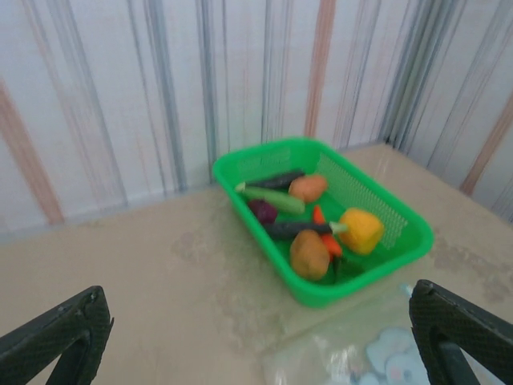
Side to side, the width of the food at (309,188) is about 6.5 cm.
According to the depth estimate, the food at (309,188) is 63.4 cm from the camera.
